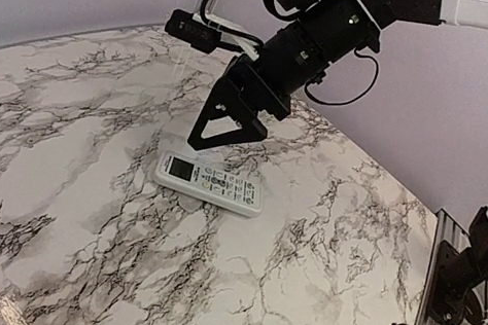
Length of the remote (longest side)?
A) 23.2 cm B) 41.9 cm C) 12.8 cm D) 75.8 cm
C
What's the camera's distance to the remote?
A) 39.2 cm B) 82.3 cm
A
